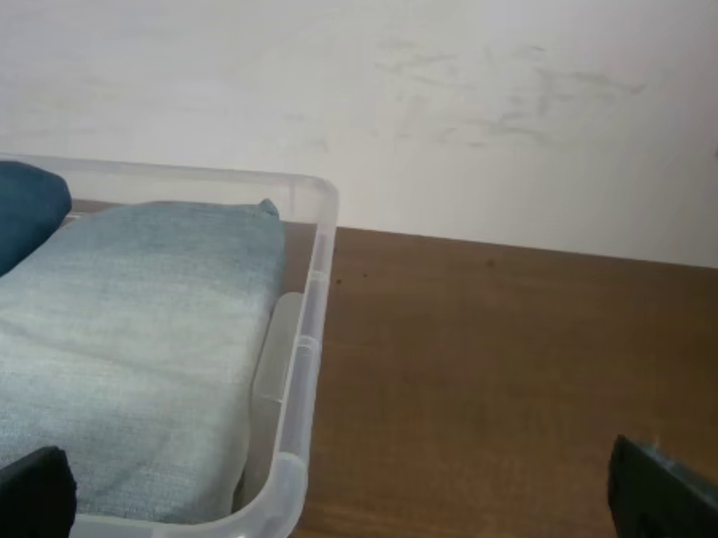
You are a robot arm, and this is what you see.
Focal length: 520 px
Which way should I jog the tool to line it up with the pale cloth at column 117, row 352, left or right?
Left
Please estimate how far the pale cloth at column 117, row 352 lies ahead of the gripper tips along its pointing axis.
124 mm
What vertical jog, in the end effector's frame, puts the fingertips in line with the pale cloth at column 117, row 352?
51 mm down
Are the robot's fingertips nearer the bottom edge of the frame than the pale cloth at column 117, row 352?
Yes
